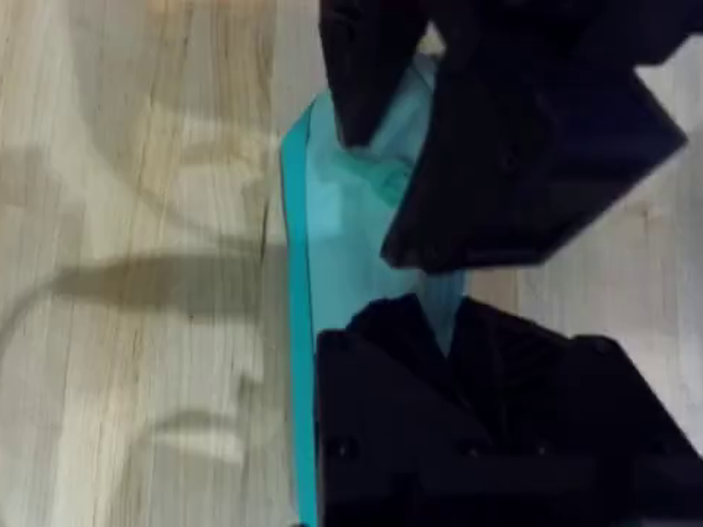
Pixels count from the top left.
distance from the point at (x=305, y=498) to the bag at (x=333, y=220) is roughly 12.2 centimetres
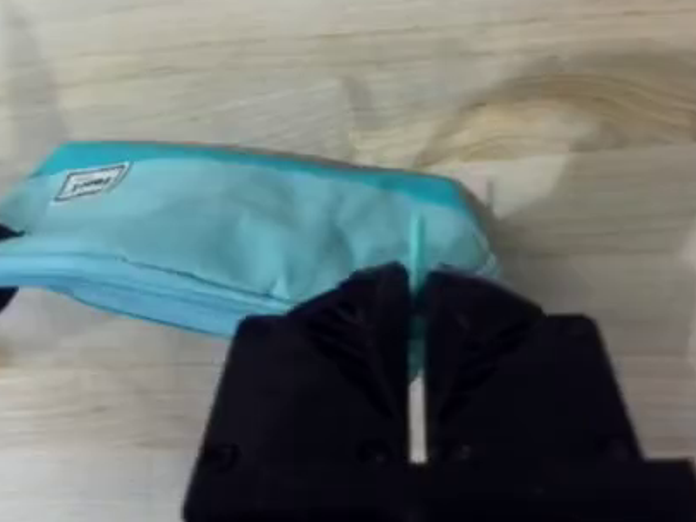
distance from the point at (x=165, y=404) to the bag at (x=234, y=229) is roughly 15.0 centimetres
